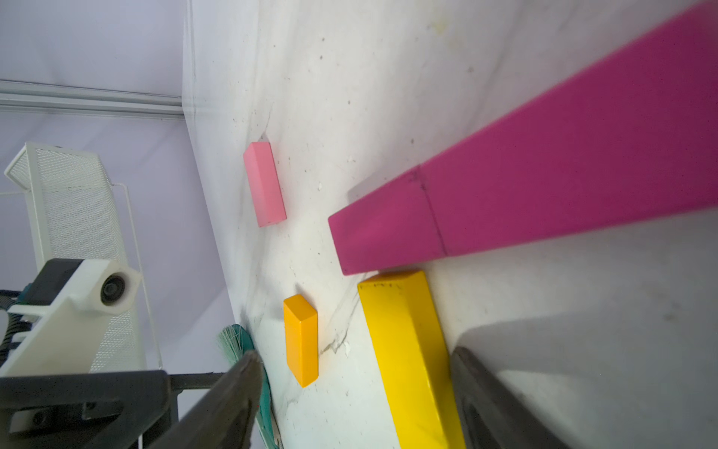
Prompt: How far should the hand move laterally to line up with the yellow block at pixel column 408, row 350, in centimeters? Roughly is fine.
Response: right: 2

